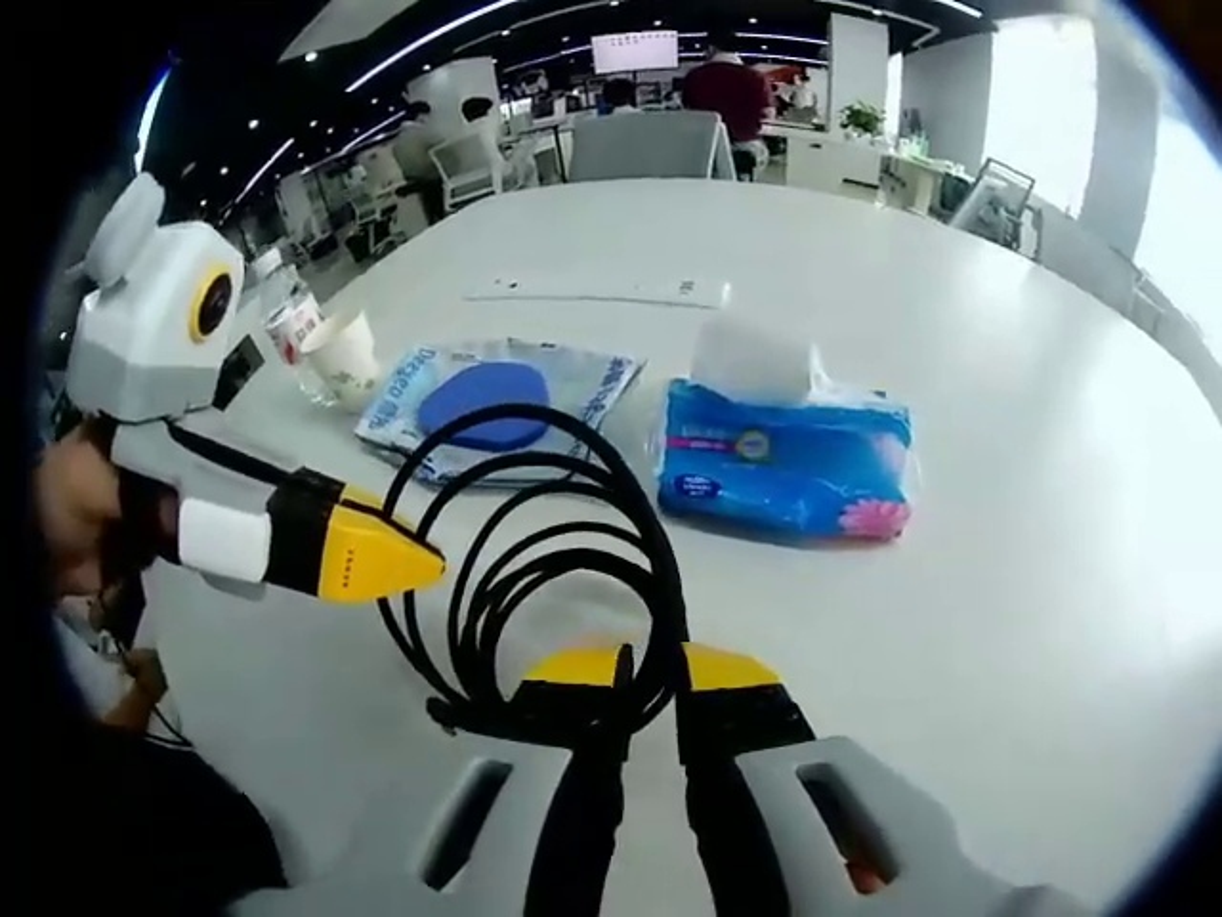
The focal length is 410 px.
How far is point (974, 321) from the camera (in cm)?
33.2
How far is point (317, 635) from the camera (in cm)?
18.0
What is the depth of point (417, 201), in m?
2.83
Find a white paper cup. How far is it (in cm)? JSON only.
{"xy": [337, 348], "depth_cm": 25.3}
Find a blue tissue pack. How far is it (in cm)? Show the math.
Pixel: (808, 469)
Endpoints: (781, 533), (791, 407)
Size in the image = √((791 - 781)² + (533 - 407)²) = 126 px
Physical size ≈ 6.3 cm
Depth = focal length × physical size / size in the image = 410 × 6.3 / 126 = 20.5 cm
